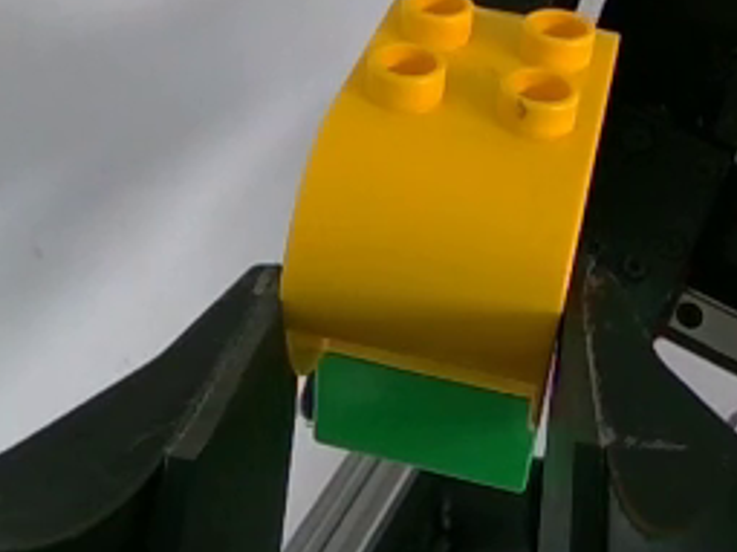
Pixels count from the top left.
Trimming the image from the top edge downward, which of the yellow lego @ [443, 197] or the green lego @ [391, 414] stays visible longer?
the green lego

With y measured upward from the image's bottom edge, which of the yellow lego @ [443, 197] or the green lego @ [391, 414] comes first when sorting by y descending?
the yellow lego

